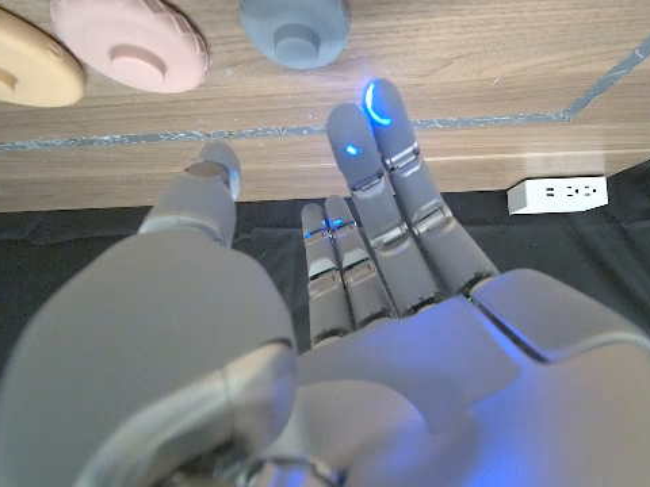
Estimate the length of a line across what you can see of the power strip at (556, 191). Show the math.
True size: about 5.6 cm
Edge pixels: (556, 179), (558, 211)
Size in pixels = sqrt((558 - 556)^2 + (211 - 179)^2) = 32 px
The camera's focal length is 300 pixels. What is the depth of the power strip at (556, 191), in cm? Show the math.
Distance = focal length * true size / size in pixels = 300 * 5.6 / 32 = 52.5 cm
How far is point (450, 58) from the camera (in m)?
0.223
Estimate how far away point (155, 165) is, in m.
0.390
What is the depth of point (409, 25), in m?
0.192
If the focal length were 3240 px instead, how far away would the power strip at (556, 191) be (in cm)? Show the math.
Distance = focal length * true size / size in pixels = 3240 * 5.6 / 32 = 567.0 cm
